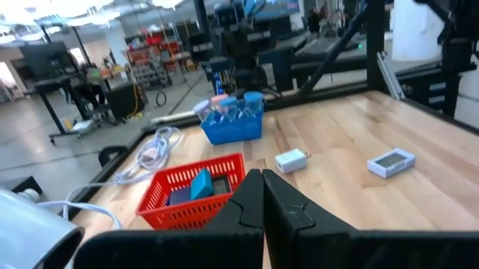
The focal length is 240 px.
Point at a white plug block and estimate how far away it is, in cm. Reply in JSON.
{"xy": [292, 159], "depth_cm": 42.5}
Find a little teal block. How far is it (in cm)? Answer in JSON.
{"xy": [202, 184], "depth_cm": 36.5}
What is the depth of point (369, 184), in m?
0.358
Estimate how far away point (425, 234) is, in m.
0.036
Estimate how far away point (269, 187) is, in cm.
8.6
